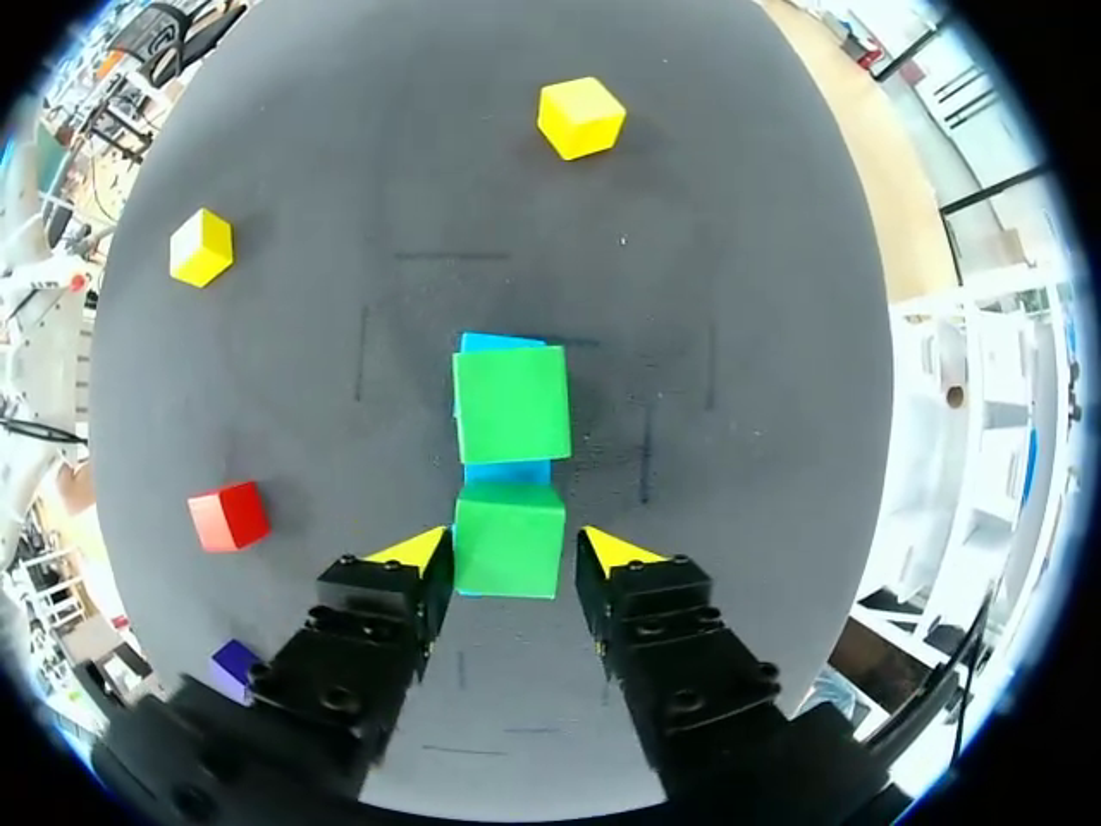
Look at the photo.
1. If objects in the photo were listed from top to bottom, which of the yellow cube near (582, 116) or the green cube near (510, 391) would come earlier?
the yellow cube
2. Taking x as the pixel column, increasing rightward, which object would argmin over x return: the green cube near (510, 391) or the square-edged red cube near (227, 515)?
the square-edged red cube
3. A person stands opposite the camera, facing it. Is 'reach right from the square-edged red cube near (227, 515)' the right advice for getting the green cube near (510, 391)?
no
